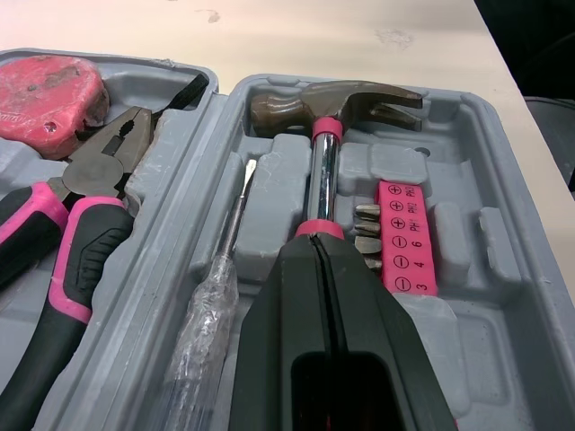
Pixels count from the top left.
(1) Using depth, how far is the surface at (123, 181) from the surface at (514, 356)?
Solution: ~5.8 in
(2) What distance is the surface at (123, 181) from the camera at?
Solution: ~5.4 in
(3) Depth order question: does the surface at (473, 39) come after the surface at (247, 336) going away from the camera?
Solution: Yep
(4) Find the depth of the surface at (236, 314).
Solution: ~4.3 in
